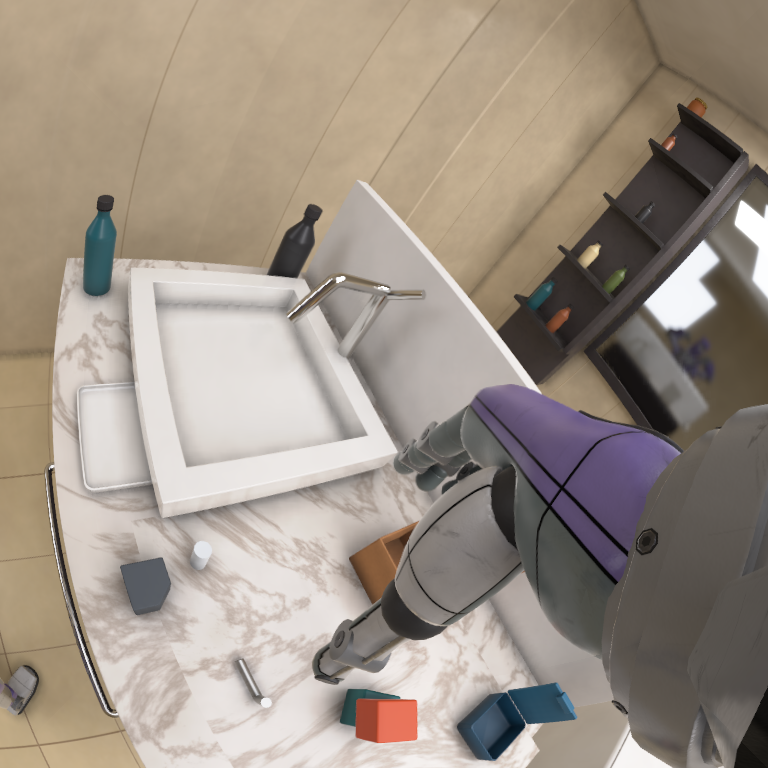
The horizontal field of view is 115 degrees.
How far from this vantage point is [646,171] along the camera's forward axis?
1.451 meters

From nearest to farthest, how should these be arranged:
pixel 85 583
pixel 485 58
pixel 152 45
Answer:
pixel 85 583, pixel 152 45, pixel 485 58

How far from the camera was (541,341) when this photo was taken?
2.050 metres

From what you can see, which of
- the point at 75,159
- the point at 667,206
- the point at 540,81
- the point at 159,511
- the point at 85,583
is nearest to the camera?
the point at 85,583

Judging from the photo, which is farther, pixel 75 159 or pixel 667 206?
pixel 667 206

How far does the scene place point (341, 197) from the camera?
1.424 m

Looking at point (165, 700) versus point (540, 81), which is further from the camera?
point (540, 81)

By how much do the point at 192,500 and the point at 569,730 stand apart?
3.799ft

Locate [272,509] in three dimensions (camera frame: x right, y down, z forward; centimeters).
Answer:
(-15.2, 17.2, 48.7)

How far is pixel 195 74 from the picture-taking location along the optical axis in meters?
0.755

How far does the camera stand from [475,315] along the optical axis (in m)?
0.566

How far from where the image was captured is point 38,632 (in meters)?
0.633

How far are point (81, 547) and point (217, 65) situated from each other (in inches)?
47.89

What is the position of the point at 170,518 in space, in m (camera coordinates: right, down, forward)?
(-0.264, 0.166, 0.400)

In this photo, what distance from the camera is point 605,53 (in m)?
1.153

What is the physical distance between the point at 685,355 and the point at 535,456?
6.703 ft

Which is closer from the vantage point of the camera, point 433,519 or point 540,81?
point 433,519

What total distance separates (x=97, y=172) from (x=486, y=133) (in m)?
1.556

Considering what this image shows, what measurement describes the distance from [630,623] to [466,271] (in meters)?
2.403

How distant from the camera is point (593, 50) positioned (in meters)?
1.129

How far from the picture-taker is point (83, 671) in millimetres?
649

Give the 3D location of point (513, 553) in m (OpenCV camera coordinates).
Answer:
(0.030, 0.039, 0.079)

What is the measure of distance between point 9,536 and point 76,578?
1.039 metres
